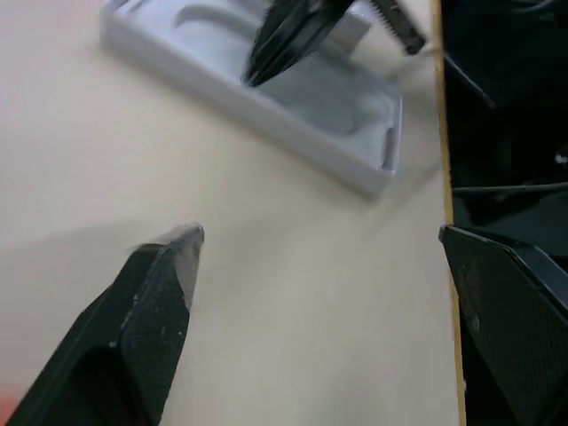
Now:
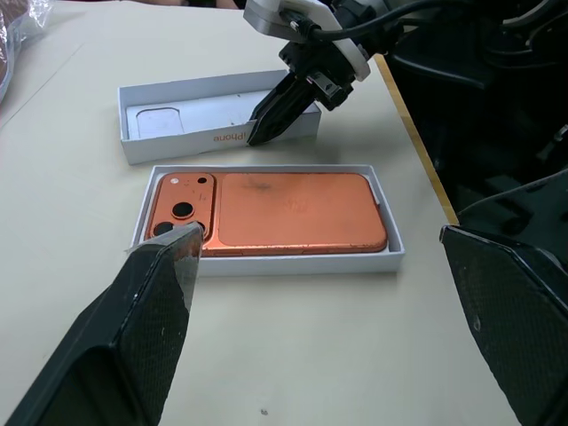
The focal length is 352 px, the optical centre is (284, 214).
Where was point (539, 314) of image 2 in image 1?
on the gripper
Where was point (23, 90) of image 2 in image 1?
out of view
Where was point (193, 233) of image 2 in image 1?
on the gripper
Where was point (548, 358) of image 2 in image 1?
on the gripper
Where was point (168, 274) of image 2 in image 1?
on the gripper
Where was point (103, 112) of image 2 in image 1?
out of view
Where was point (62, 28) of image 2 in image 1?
out of view
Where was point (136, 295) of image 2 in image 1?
on the gripper
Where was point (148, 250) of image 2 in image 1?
on the gripper
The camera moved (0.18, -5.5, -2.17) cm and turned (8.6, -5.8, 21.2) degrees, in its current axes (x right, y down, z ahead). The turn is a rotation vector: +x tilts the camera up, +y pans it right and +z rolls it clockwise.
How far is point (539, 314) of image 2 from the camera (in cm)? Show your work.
Match in image 1: it moves with the camera, so can't triangulate
Depth by eye ≈ 6.3 cm
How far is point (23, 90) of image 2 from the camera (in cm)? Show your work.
Match in image 1: out of view, so can't triangulate
Depth by eye ≈ 36.9 cm
